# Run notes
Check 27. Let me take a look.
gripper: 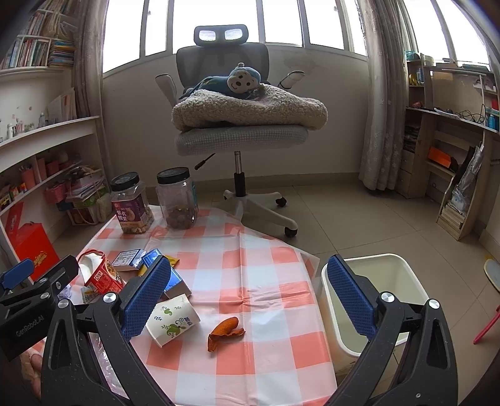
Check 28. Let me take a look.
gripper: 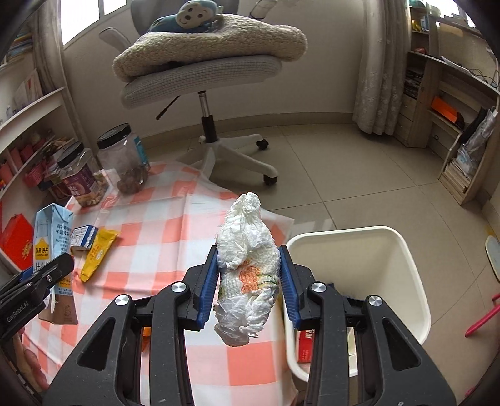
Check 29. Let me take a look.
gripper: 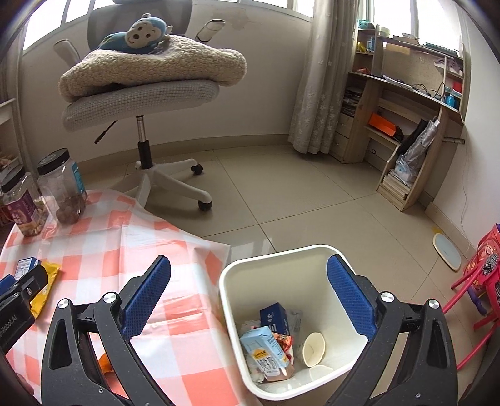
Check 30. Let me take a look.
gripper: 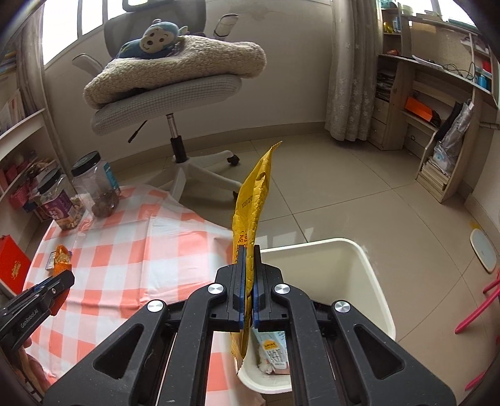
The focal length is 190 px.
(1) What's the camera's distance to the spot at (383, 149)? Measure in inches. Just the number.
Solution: 44.2
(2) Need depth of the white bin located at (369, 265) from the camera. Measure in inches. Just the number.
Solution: 10.3
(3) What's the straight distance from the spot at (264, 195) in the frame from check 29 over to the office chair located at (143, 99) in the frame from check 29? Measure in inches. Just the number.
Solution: 26.5
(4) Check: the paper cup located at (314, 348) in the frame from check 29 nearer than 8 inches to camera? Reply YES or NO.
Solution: NO
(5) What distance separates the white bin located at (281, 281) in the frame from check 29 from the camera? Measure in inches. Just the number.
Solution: 13.5
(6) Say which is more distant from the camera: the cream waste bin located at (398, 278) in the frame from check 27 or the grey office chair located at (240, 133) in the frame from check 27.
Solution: grey office chair
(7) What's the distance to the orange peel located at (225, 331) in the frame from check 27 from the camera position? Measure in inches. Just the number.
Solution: 9.5
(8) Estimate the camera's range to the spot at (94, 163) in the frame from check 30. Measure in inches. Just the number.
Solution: 13.7
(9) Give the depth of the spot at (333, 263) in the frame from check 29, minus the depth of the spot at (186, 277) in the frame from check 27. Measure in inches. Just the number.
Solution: -10.6
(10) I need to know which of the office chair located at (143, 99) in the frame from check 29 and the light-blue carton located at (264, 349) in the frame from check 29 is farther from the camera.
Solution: office chair
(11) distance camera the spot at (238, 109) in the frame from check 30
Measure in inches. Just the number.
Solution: 46.1
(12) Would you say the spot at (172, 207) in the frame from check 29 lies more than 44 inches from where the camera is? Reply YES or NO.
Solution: NO
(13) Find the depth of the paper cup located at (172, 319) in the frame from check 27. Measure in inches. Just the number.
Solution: 9.0
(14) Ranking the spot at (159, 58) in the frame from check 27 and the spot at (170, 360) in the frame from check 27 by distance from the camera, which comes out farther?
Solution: spot at (159, 58) in the frame from check 27
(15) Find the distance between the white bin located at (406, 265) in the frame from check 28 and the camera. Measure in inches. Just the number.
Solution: 9.1
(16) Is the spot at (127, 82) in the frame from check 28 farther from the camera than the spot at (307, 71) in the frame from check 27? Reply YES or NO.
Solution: NO
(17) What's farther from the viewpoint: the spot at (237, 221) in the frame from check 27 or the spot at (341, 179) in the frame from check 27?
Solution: spot at (341, 179) in the frame from check 27
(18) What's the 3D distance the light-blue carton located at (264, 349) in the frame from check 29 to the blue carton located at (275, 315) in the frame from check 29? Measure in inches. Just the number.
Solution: 4.9
